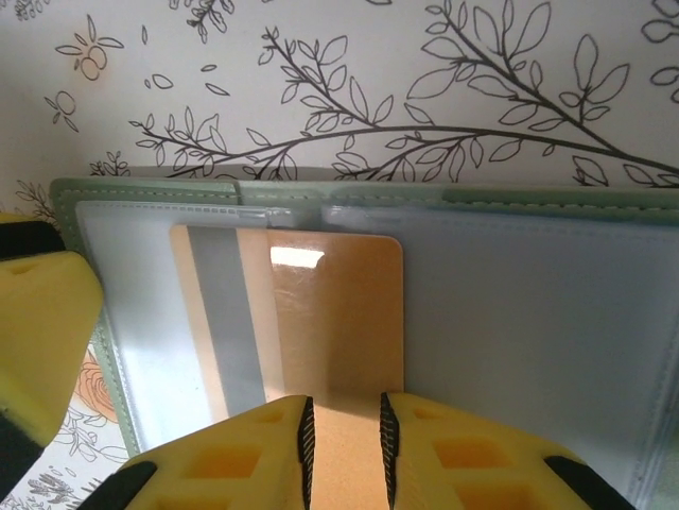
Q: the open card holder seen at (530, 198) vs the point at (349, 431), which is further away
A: Looks like the point at (349, 431).
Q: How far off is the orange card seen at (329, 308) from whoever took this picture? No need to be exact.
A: I'd estimate 92 mm.
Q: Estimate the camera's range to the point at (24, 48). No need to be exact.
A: 100 mm from the camera.
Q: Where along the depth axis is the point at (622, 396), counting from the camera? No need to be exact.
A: 81 mm, roughly.
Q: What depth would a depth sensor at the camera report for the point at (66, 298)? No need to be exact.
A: Close to 97 mm.
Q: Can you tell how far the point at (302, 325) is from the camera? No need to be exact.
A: Approximately 96 mm.
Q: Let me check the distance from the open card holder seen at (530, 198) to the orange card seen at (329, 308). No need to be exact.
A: It comes to 47 mm.
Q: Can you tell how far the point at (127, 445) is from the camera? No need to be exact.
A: It's roughly 145 mm from the lens.
